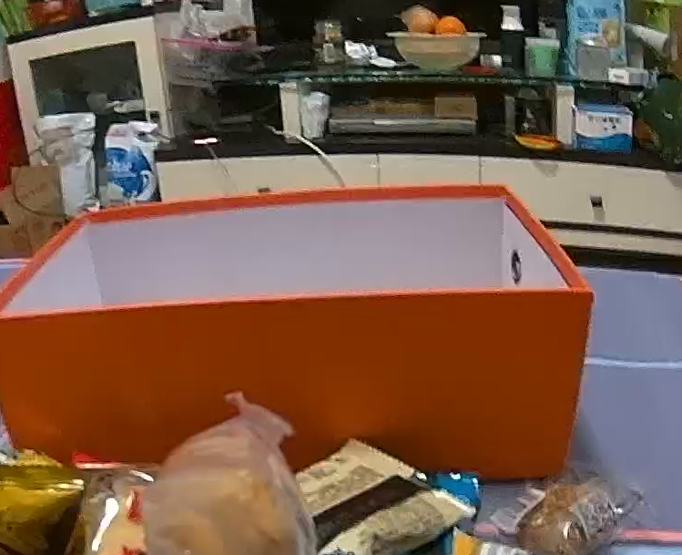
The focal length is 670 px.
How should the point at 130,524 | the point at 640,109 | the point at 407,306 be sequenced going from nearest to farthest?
the point at 130,524
the point at 407,306
the point at 640,109

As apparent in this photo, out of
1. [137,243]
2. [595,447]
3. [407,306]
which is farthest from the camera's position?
[137,243]

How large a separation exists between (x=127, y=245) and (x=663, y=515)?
0.362m

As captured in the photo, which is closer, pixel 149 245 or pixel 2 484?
pixel 2 484

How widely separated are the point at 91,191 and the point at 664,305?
1619 mm

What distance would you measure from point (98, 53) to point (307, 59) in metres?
0.577

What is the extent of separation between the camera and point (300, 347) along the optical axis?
11.13 inches

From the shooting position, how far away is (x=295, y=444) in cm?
30.3

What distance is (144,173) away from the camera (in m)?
1.729

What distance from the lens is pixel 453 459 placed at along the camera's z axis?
1.012 ft

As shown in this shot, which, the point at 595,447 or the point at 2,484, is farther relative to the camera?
the point at 595,447

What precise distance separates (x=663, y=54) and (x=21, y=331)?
72.30 inches

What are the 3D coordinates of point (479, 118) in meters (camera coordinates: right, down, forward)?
(0.351, -0.404, 1.659)

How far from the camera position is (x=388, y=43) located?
1707 mm

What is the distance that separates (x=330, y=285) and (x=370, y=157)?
1.180 meters

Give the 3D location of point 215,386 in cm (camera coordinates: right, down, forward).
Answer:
(-5.6, 4.9, 29.9)

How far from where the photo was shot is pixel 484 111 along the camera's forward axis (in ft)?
5.454

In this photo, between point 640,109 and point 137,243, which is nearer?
point 137,243

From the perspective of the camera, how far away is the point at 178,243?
17.74 inches

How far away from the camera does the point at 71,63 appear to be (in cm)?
177.1

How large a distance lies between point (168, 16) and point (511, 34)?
889 mm

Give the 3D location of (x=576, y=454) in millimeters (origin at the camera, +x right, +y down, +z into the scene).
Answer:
(126, 87, 334)

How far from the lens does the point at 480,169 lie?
5.110 feet
